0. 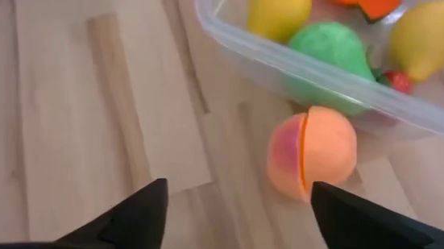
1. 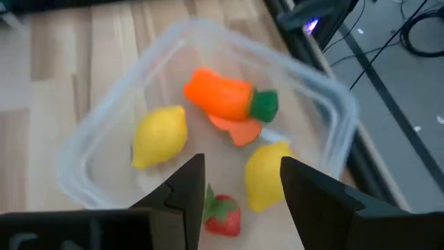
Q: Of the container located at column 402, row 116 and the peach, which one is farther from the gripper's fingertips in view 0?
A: the container
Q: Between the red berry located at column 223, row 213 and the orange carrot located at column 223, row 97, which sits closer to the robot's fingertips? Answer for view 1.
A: the red berry
